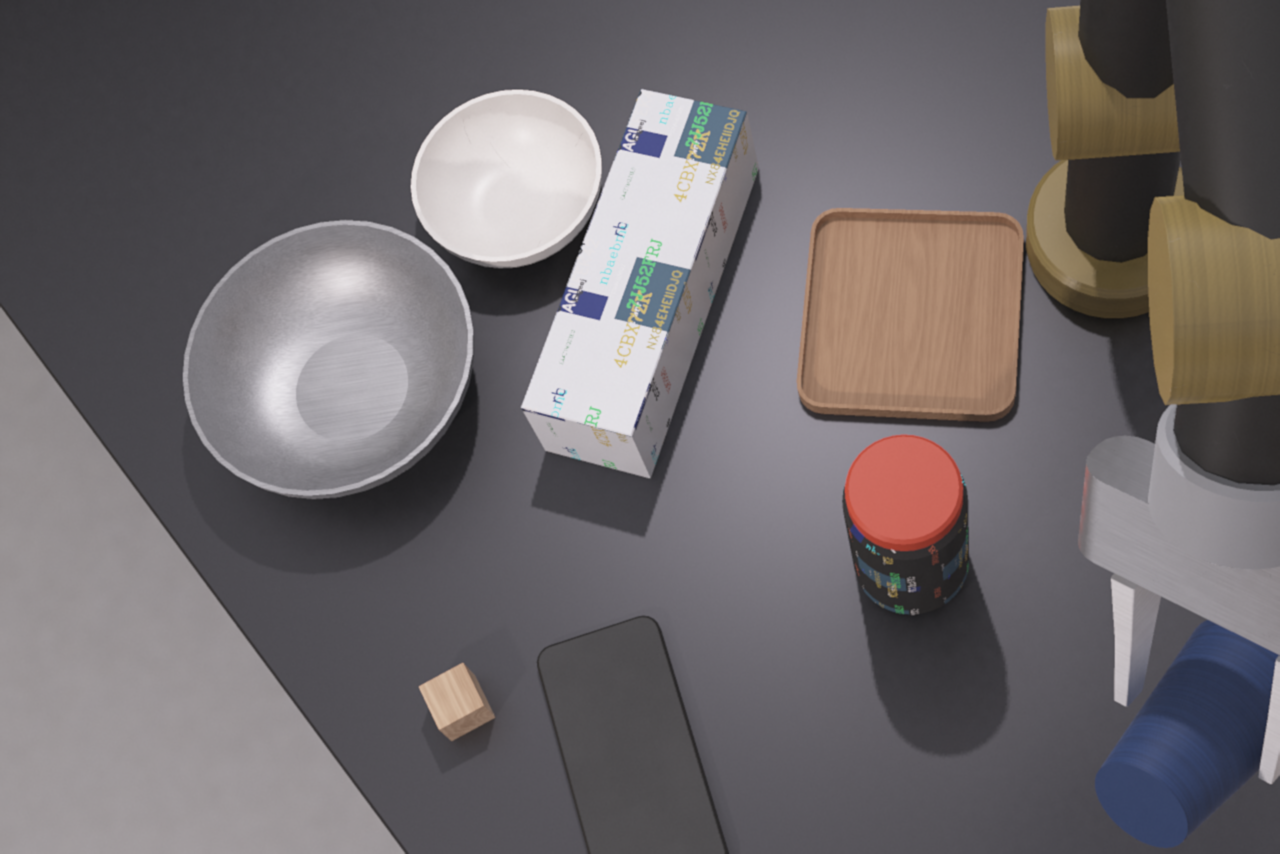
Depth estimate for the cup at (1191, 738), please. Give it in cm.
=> About 86.9 centimeters.
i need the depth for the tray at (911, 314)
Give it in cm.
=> About 118.7 centimeters.
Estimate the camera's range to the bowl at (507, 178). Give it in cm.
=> About 126.8 centimeters.
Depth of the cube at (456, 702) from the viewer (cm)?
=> About 111.5 centimeters.
